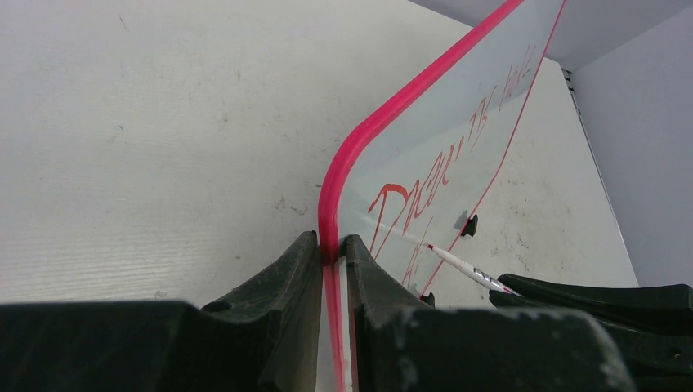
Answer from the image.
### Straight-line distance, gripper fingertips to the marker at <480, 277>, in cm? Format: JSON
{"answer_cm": 19.8}

